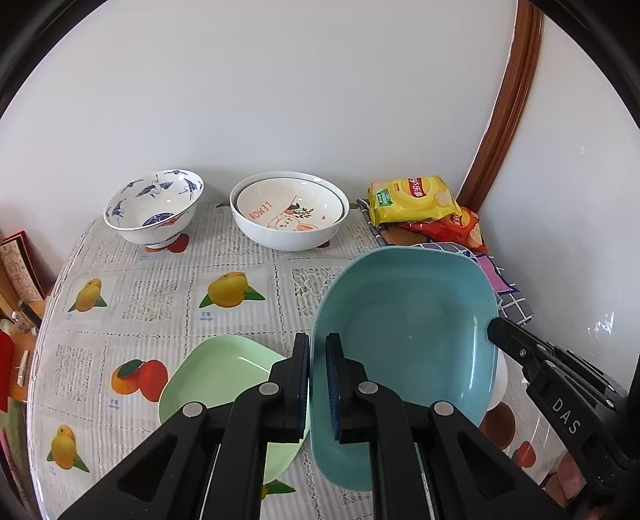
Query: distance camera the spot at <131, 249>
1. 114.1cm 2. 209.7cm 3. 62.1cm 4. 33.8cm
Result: 4
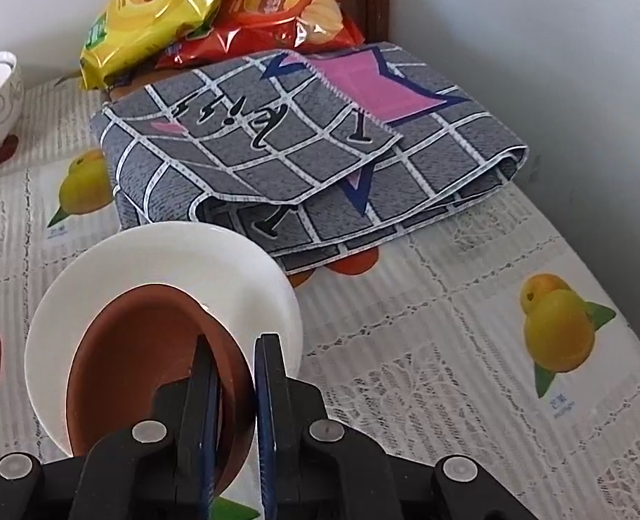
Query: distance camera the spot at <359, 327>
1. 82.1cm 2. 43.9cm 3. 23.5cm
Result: 3
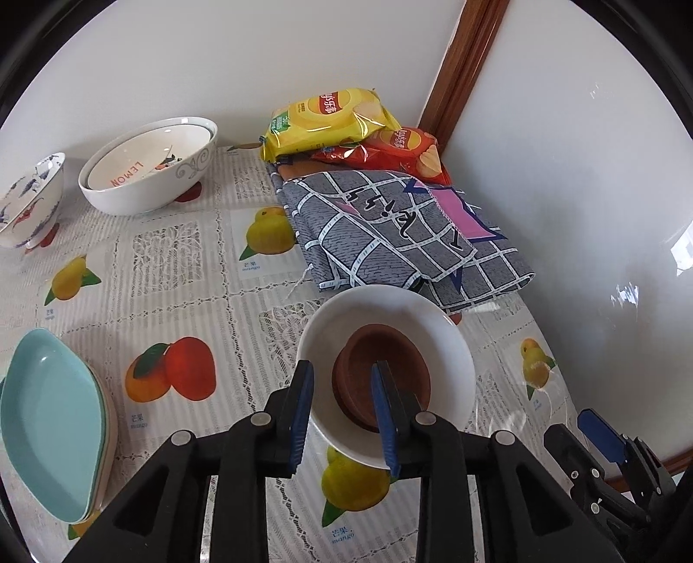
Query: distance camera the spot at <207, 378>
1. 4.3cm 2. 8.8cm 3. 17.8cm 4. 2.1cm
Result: 3
